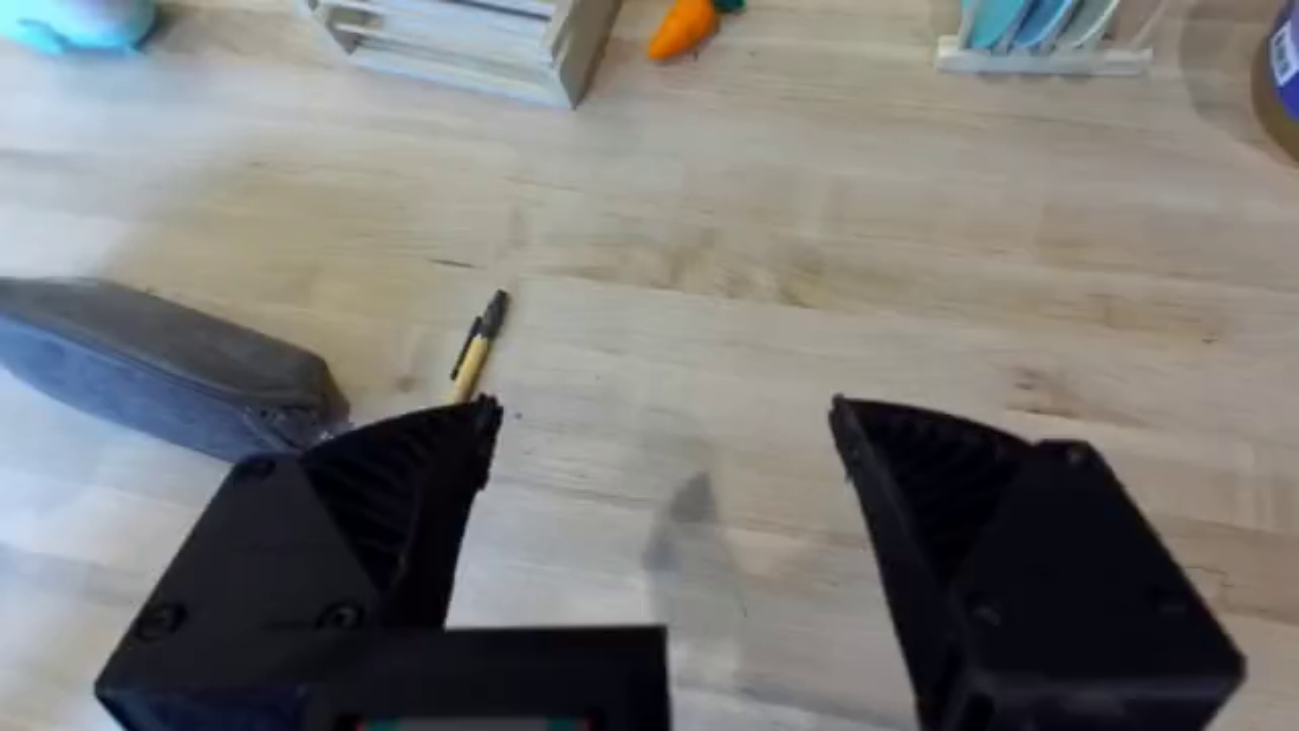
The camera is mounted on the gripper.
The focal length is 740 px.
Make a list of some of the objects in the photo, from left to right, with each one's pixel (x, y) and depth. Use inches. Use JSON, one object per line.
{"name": "dark gray pencil case", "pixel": [185, 376], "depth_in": 16.1}
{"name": "pen", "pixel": [486, 327], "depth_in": 18.6}
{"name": "white wooden crate", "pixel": [544, 51], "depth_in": 18.6}

